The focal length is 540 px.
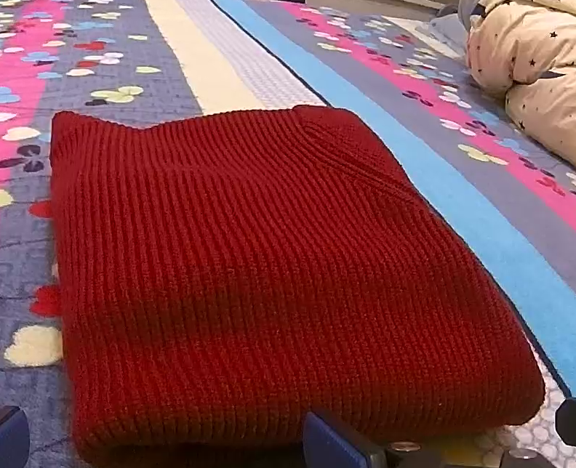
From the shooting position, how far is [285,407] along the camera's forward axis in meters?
0.222

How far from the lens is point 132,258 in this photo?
25.0 centimetres

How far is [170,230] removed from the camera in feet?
0.879

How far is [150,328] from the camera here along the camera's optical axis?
228 millimetres

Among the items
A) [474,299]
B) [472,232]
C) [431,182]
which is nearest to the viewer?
[474,299]

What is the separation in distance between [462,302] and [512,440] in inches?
4.09

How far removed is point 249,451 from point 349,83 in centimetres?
78.7

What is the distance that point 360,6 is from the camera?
2.187 m

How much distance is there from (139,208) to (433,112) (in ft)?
2.425

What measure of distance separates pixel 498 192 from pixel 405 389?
1.546 feet

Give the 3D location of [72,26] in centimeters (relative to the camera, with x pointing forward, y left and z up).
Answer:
(100.1, 42.4, 44.2)

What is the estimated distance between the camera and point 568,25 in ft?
2.784

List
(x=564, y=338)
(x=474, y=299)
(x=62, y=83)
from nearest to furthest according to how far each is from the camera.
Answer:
1. (x=474, y=299)
2. (x=564, y=338)
3. (x=62, y=83)

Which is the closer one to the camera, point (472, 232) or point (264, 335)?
point (264, 335)

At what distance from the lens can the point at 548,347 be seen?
15.54 inches

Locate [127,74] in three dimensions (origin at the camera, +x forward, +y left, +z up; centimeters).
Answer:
(75.7, 22.9, 24.2)

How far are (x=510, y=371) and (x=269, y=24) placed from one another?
1210 mm

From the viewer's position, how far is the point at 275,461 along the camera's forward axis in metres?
0.259

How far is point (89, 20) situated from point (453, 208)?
0.896 meters

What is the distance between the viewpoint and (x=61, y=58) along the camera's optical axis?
0.799m

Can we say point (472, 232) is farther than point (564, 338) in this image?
Yes

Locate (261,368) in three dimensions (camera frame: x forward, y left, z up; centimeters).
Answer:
(22.8, 1.1, -5.8)
